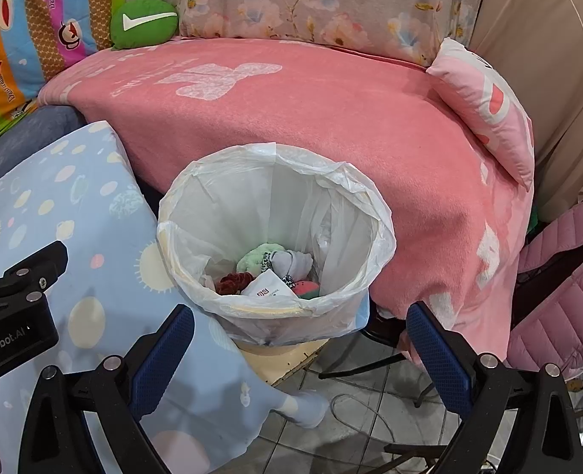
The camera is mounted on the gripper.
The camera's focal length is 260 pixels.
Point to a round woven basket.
I can't tell, because I don't see any round woven basket.
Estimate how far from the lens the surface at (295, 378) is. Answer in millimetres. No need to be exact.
Approximately 833 mm.
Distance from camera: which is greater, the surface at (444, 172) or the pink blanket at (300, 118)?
The pink blanket at (300, 118) is the more distant one.
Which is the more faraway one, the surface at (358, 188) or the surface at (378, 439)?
The surface at (378, 439), it's more distant.
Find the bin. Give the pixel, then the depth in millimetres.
(276, 241), 477 mm
